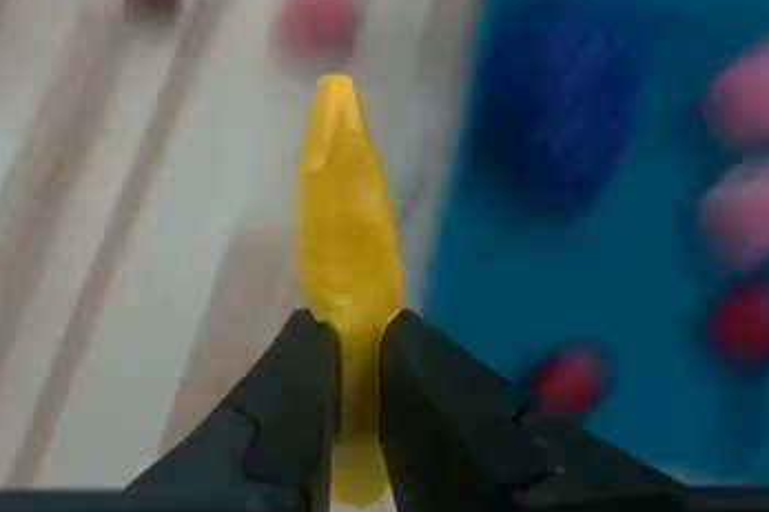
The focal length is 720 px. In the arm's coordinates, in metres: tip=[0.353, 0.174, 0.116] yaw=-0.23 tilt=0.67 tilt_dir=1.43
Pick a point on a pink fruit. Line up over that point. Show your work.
Pink fruit: pixel (765, 205)
Going straight down, the gripper lands at: (353, 336)
Offset right in the picture ≈ 0.123 m
Offset up in the picture ≈ 0.050 m
Picture right, in the arm's axes = (cos(yaw), sin(yaw)) = (cos(-0.23), sin(-0.23)) = (0.974, -0.228)
Picture up, in the arm's axes = (-sin(yaw), cos(yaw)) = (0.228, 0.974)
Move = offset right × picture right + offset up × picture up = 0.123 × (0.974, -0.228) + 0.050 × (0.228, 0.974) = (0.131, 0.021) m
Target = tip + move = (0.353, 0.174) + (0.131, 0.021) = (0.484, 0.195) m
Distance to move = √(0.131² + 0.021²) = 0.133 m
Lined up already (within 0.02 m)? 0.133 ≥ 0.02, so no
